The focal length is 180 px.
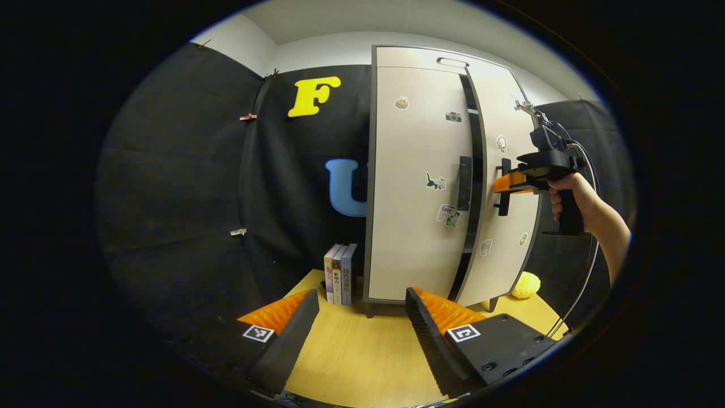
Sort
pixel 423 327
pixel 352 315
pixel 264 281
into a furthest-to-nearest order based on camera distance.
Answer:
pixel 264 281
pixel 352 315
pixel 423 327

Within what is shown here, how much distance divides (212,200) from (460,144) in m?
1.01

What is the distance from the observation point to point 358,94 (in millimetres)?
809

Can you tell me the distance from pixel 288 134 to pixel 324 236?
669 mm

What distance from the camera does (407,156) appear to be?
1.406 ft

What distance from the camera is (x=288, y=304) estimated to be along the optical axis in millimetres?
111

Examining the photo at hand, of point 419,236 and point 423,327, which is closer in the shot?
point 423,327

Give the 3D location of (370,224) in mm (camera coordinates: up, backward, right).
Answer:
(-55, -473, 24)

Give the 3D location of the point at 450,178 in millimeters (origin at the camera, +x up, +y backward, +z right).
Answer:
(81, -417, 226)

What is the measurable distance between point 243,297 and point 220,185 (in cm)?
72.1

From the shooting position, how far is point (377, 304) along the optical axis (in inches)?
22.89

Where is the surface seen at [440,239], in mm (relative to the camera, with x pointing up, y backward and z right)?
(-101, -448, 213)

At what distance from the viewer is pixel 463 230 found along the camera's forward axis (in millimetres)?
432

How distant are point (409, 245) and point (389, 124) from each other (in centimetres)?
36.4

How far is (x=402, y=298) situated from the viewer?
497 mm

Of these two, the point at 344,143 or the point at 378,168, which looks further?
the point at 344,143

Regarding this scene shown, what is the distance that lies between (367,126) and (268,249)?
3.156 ft

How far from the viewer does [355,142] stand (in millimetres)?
849

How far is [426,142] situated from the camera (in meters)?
0.41

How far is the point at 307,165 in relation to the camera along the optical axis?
2.917ft

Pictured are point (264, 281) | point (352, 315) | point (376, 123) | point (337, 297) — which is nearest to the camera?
point (376, 123)

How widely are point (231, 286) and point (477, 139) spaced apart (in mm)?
1275

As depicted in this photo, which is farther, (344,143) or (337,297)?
(344,143)
